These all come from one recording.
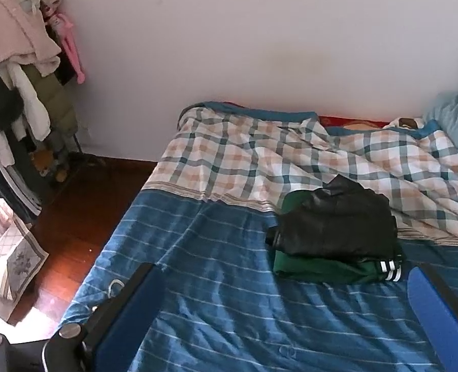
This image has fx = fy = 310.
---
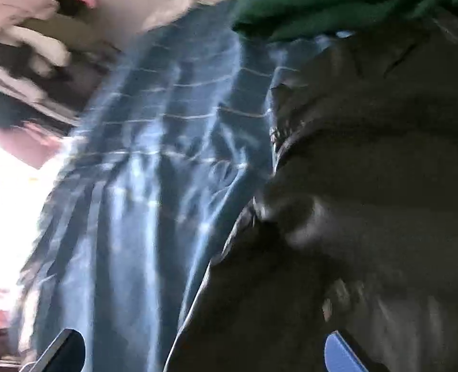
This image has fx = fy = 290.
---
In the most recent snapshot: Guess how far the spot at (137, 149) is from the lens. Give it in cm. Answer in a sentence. The distance between the lens and the spot at (137, 149) is 41.1 centimeters.
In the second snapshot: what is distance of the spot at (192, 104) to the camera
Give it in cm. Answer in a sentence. The camera sees the spot at (192, 104) at a depth of 37.9 centimeters.
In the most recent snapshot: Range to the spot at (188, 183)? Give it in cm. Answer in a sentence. Seen from the camera, the spot at (188, 183) lies at a depth of 30.1 centimeters.
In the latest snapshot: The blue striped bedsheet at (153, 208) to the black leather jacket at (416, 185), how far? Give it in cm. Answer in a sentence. distance from the blue striped bedsheet at (153, 208) to the black leather jacket at (416, 185) is roughly 25.7 centimeters
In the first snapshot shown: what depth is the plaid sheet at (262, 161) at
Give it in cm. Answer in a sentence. The camera sees the plaid sheet at (262, 161) at a depth of 105.7 centimeters.
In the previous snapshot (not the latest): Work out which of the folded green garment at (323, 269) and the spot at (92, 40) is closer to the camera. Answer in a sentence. Between the spot at (92, 40) and the folded green garment at (323, 269), the nearer to the camera turns out to be the folded green garment at (323, 269).
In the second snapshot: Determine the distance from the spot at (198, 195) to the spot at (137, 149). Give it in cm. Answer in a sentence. The straight-line distance between the spot at (198, 195) and the spot at (137, 149) is 17.6 centimeters.
